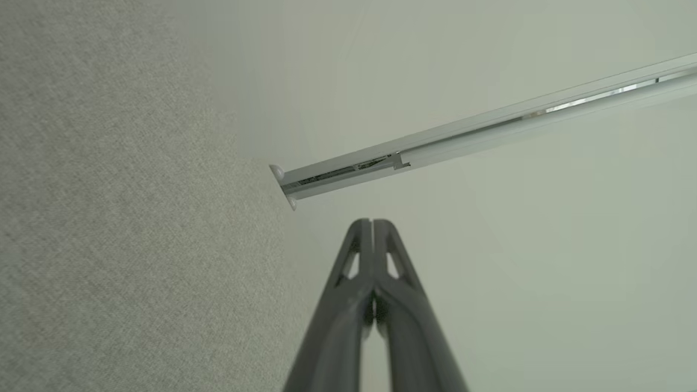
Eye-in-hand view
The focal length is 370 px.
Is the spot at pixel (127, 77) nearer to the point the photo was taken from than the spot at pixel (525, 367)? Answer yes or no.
Yes

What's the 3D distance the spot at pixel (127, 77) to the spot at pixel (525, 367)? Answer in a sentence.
I'd say 121.2 cm.

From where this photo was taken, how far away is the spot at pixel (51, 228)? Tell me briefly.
17.0 cm.

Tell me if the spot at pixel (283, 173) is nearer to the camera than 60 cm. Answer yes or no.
No

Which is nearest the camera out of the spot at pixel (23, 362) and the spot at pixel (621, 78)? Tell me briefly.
The spot at pixel (23, 362), it seems.

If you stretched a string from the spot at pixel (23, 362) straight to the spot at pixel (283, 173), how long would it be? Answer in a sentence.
I get 66.8 cm.

